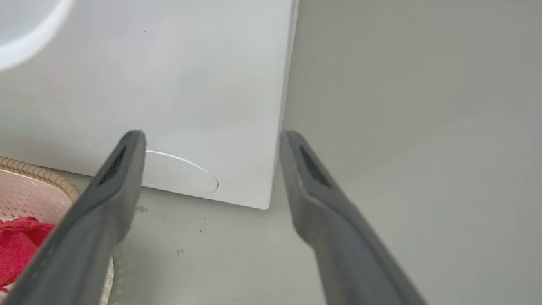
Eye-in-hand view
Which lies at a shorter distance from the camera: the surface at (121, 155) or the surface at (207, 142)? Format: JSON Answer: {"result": "surface at (121, 155)"}
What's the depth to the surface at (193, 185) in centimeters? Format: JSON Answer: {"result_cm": 39}
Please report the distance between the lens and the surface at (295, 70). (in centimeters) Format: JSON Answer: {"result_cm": 57}
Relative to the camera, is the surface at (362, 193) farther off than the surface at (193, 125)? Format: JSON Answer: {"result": true}
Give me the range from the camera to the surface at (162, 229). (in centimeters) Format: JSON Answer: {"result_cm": 43}
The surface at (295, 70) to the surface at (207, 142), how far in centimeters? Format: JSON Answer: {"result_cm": 33}
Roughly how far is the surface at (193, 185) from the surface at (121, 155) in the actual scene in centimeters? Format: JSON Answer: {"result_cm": 30}
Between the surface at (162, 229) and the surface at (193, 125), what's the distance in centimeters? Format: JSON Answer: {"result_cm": 21}
